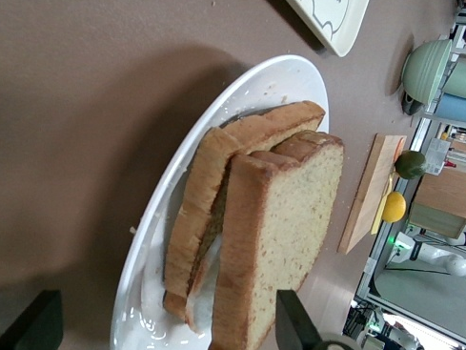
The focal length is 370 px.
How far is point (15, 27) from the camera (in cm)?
11.2
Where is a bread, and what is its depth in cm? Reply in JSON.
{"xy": [281, 192], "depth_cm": 16.6}
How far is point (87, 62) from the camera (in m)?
0.137
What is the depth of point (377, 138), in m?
0.672
